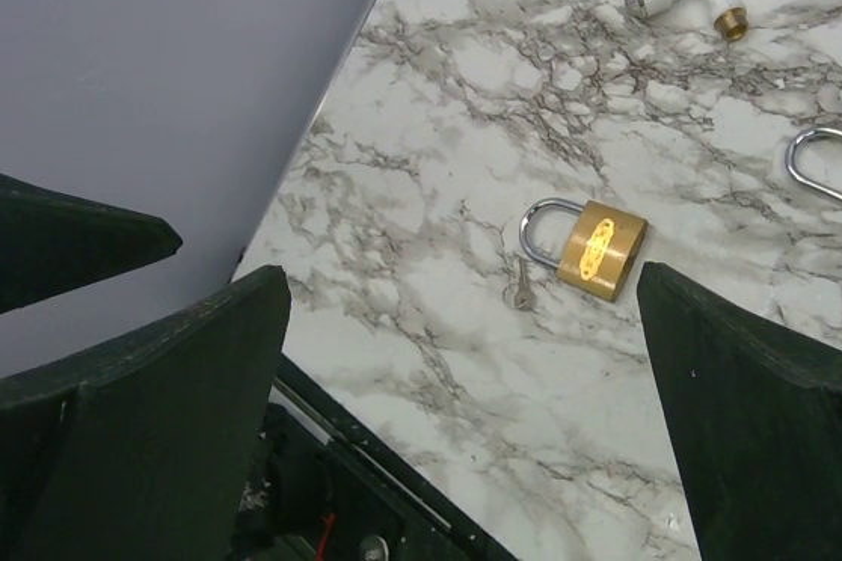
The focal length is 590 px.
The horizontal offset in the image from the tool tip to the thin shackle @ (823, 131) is 24 centimetres right.
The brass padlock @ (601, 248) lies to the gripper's right.
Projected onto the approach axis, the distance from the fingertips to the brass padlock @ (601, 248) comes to 18 centimetres.
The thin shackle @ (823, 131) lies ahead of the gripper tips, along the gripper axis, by 21 centimetres.
